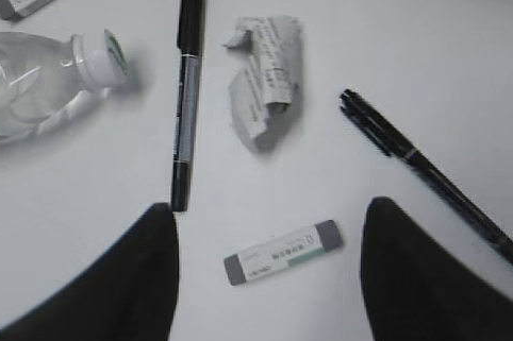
Along the gripper's pointing direction, the paper at pixel (269, 81) lies ahead of the fingertips by 5.8 in.
